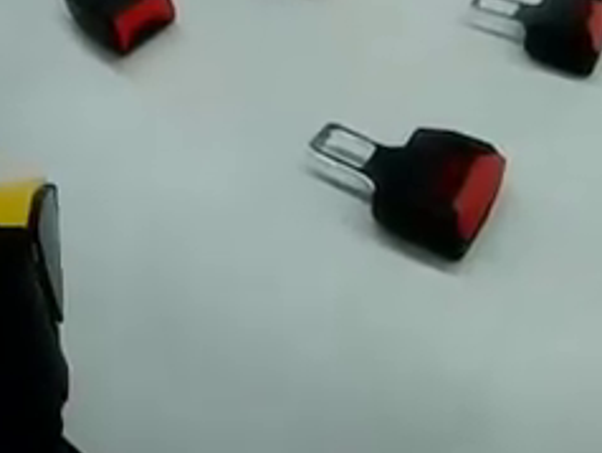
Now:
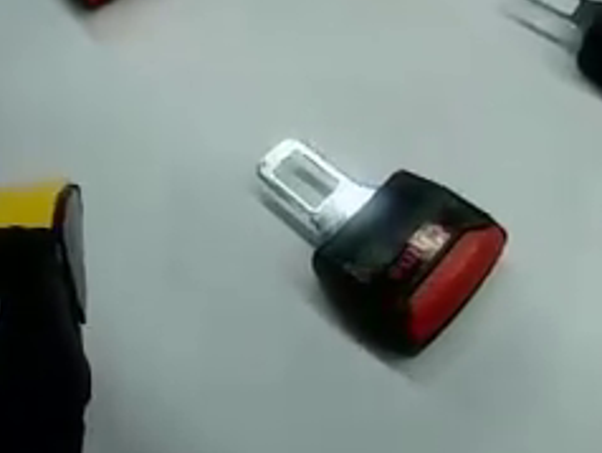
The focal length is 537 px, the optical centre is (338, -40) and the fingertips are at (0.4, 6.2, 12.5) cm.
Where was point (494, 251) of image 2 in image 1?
[500, 171]
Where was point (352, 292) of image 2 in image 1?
[404, 216]
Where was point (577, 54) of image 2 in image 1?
[523, 42]
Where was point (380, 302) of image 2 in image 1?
[429, 217]
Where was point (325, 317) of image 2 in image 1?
[380, 245]
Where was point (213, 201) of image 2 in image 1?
[273, 181]
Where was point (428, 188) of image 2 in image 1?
[443, 135]
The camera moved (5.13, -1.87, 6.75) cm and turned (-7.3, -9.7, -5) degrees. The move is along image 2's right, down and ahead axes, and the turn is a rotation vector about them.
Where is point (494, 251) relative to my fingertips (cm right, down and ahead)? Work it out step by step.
Same point in image 1: (500, 171)
Lens distortion: too large to triangulate
Depth ≈ 14.6 cm
Right of the camera ≈ 4.9 cm
Down from the camera ≈ 9.2 cm
Offset = (right, down, depth) - fingertips = (4.9, 9.2, 14.6) - (0.4, 6.2, 12.5) = (4.5, 3.0, 2.1) cm
Between the fingers? no
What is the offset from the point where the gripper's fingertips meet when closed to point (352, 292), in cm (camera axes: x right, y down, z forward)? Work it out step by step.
Same point in image 1: (404, 216)
Lens distortion: too large to triangulate
Depth ≈ 14.2 cm
Right of the camera ≈ 0.5 cm
Down from the camera ≈ 10.2 cm
Offset = (right, down, depth) - fingertips = (0.5, 10.2, 14.2) - (0.4, 6.2, 12.5) = (0.1, 4.0, 1.7) cm
Between the fingers? no
